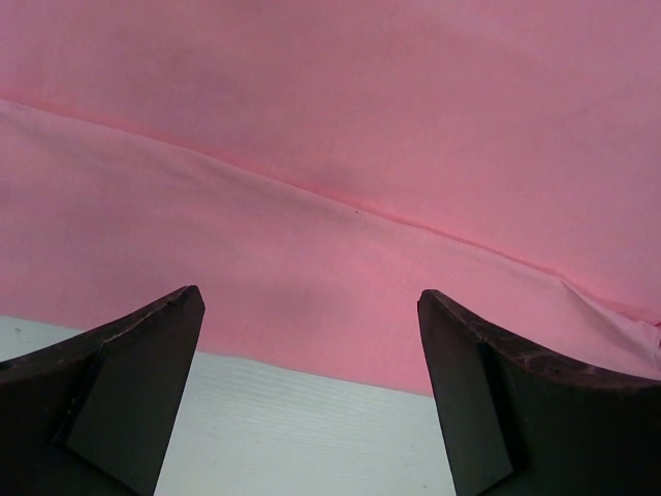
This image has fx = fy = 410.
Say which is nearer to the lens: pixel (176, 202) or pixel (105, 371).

Pixel (105, 371).

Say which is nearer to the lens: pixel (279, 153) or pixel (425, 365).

Pixel (279, 153).

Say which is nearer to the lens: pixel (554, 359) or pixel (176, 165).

Pixel (554, 359).

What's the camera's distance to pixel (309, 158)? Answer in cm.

19.7 cm.

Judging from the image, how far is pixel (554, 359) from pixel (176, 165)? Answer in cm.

17.1 cm.

